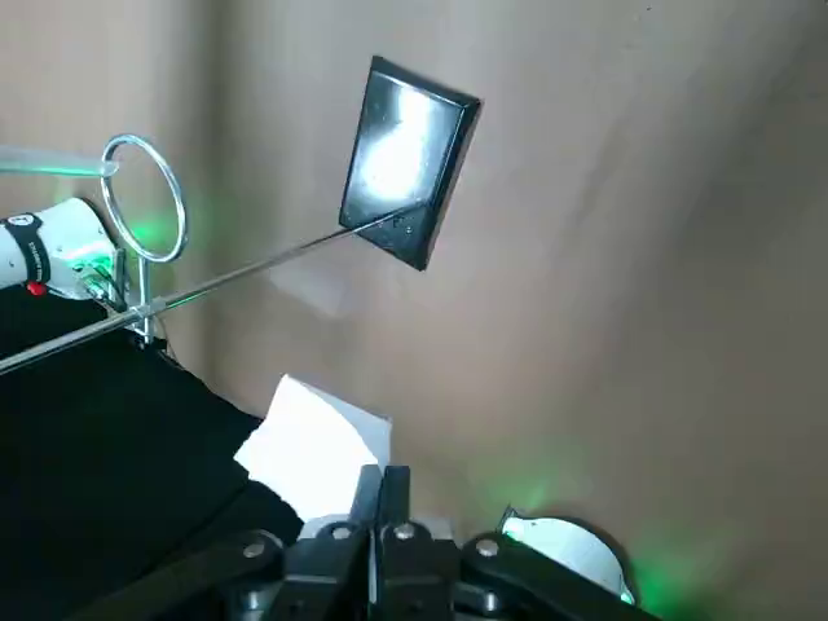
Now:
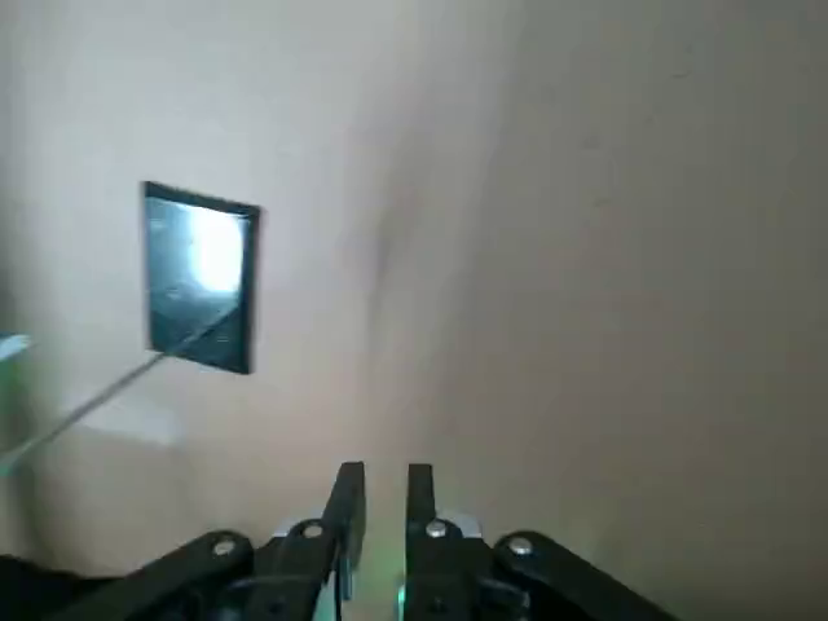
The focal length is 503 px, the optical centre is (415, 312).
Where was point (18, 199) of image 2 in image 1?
[261, 57]
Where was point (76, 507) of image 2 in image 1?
[245, 348]
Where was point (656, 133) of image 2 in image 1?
out of view
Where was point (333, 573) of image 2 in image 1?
on the gripper
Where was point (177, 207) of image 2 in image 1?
[397, 85]
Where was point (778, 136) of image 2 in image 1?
out of view
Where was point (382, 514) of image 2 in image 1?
[508, 441]
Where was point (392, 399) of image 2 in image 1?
[555, 331]
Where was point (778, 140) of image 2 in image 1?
out of view
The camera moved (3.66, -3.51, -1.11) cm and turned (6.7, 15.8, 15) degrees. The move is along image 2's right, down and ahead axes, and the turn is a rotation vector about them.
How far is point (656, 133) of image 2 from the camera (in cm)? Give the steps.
Match in image 1: out of view, so can't triangulate
Depth by eye: about 43.9 cm
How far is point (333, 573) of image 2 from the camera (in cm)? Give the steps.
Match in image 1: it moves with the camera, so can't triangulate
Depth by eye: about 11.6 cm
